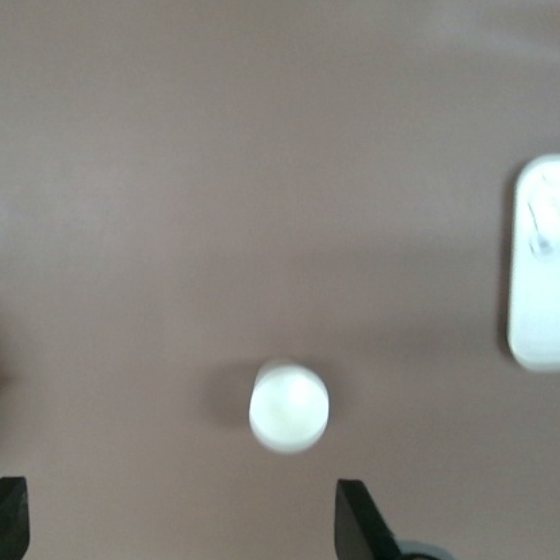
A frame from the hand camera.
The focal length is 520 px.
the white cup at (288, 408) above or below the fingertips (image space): above
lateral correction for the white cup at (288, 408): right
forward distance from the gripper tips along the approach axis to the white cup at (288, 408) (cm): 34.5
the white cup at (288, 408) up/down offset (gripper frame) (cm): 6.5 down
